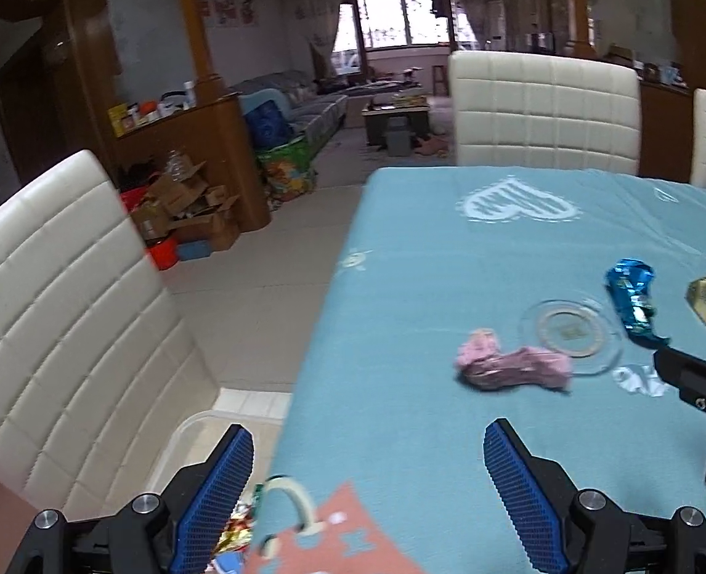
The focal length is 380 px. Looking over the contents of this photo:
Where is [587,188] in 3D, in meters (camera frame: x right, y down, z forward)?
(0.349, -0.159, 0.480)

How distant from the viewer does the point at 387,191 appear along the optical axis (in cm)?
53.5

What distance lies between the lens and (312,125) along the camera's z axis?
3235mm

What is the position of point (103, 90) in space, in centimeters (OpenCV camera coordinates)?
(-160.2, -131.2, 181.2)

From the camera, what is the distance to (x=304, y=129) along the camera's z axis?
2.979m

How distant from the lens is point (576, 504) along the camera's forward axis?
0.061 m

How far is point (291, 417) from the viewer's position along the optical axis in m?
0.253

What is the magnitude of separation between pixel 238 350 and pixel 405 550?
1389mm

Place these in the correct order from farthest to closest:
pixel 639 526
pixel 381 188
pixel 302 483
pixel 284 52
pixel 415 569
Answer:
pixel 284 52 → pixel 381 188 → pixel 302 483 → pixel 415 569 → pixel 639 526

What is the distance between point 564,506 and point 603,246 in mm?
382

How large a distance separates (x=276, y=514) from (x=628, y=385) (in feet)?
0.832

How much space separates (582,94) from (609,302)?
520mm

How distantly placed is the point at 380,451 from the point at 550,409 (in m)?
0.115

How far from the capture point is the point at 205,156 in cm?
205.1

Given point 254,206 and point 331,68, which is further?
point 331,68

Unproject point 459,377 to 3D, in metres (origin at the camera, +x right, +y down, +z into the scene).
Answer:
(0.074, 0.062, 0.251)

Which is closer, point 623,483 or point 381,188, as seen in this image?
point 623,483

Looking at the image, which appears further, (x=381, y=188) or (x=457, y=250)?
(x=381, y=188)

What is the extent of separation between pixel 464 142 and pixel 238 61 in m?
4.000

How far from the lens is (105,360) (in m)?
0.429

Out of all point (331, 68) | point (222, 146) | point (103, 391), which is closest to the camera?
point (103, 391)

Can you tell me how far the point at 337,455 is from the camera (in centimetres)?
21.7

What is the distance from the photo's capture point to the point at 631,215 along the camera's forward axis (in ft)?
1.320
